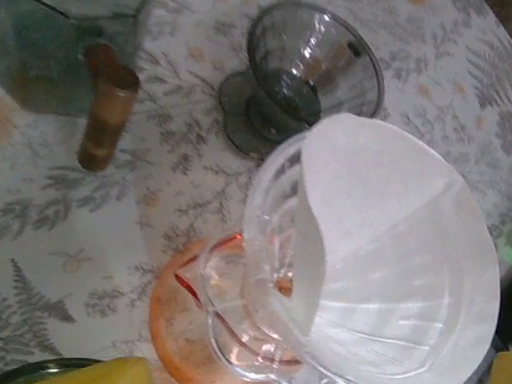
Quick one, camera's view: which side of the dripper at [223, 329] is farther from the gripper, left or right?
A) left B) right
A)
Dragging the mouse pointer from the filter at [402, 255] to the dripper at [223, 329] in this image, which way would it move, right or left?
A) right B) left
B)
